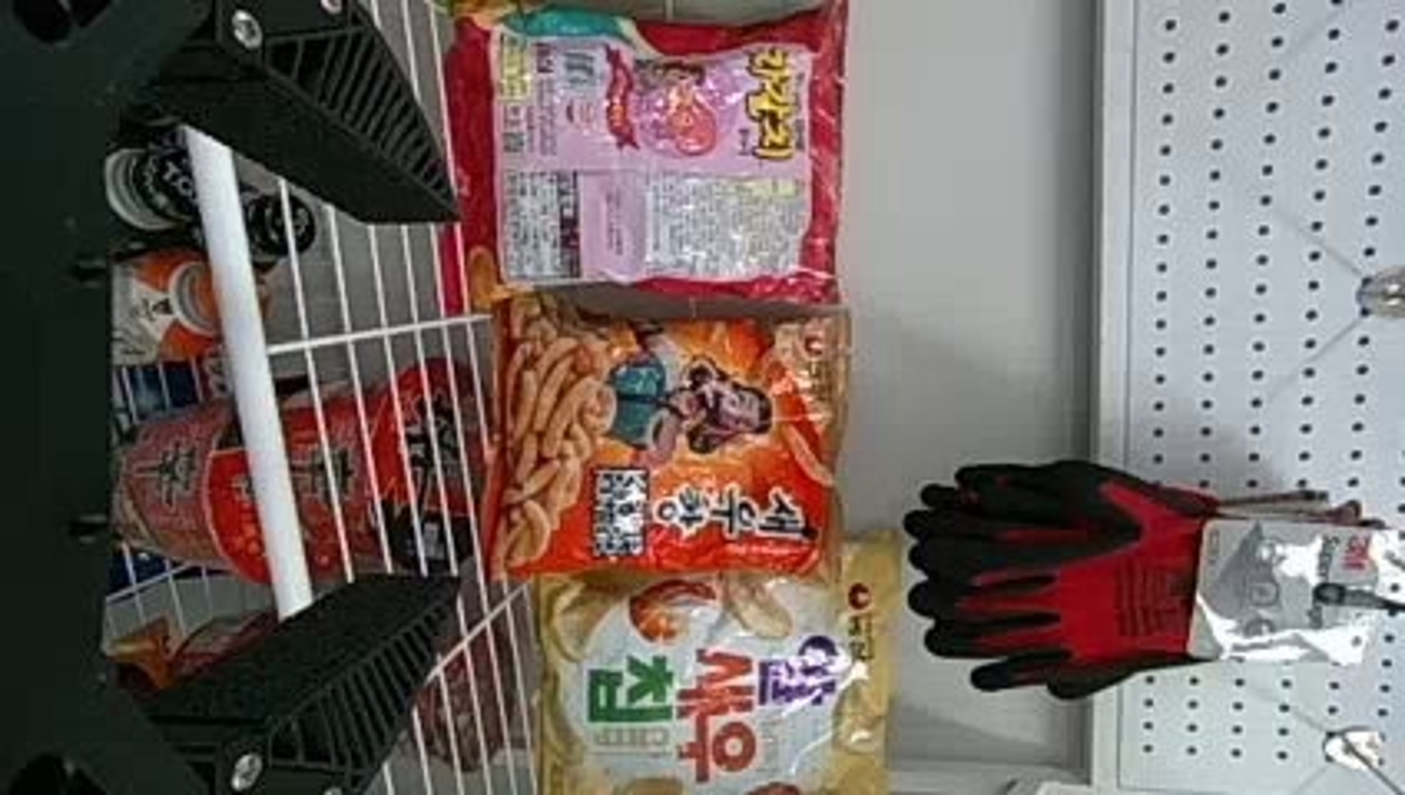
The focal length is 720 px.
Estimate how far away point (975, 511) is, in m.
0.401
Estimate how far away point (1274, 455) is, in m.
0.411
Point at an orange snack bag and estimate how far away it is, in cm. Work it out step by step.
Position in the image: (671, 422)
Edge pixels: (495, 434), (836, 451)
Size in pixels = √((836 − 495)² + (451 − 434)²) = 341 px
Real size ≈ 20.1 cm
Distance from the camera = focal length × real size / size in pixels = 720 × 20.1 / 341 = 42.4 cm
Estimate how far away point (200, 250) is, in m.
0.410
